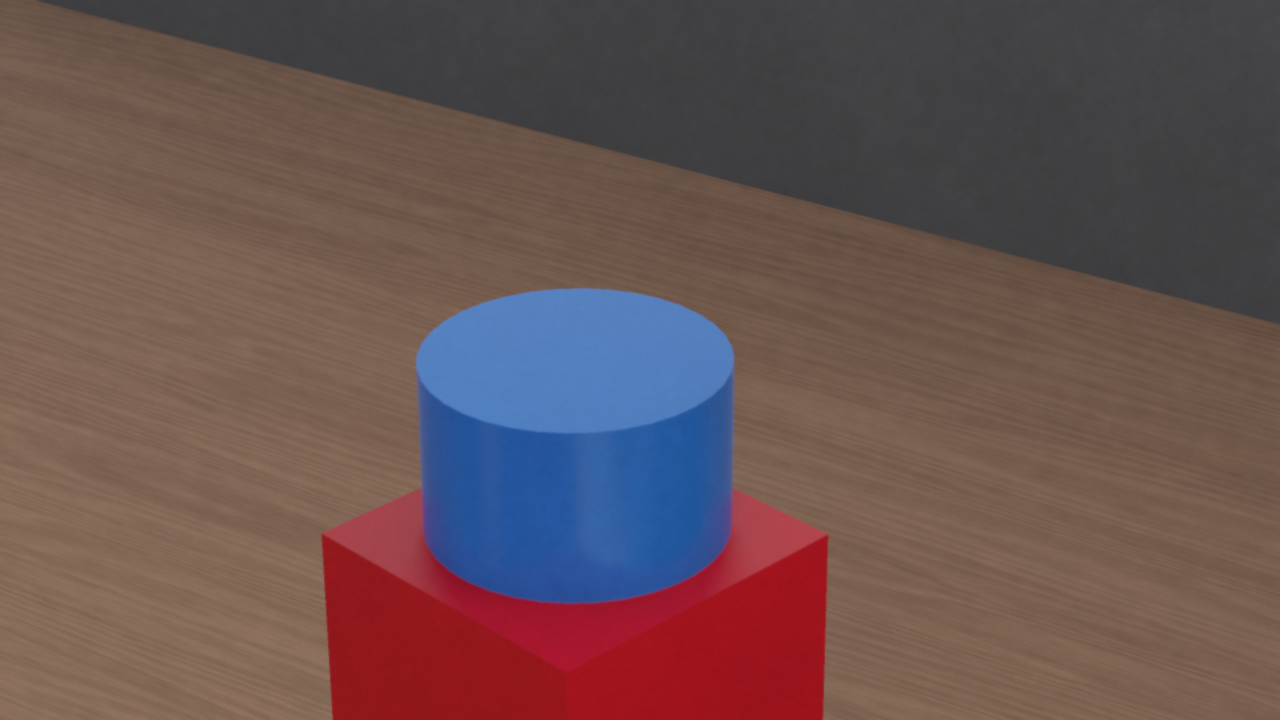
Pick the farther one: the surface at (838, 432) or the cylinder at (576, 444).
the surface at (838, 432)
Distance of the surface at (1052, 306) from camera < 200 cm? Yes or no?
yes
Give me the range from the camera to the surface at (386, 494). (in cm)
80.6 cm
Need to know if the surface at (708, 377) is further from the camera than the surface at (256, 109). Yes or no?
no
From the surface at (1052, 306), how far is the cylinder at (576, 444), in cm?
55.2 cm
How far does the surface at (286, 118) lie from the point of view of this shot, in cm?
103.9 cm
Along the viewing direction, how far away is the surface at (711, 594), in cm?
38.2 cm
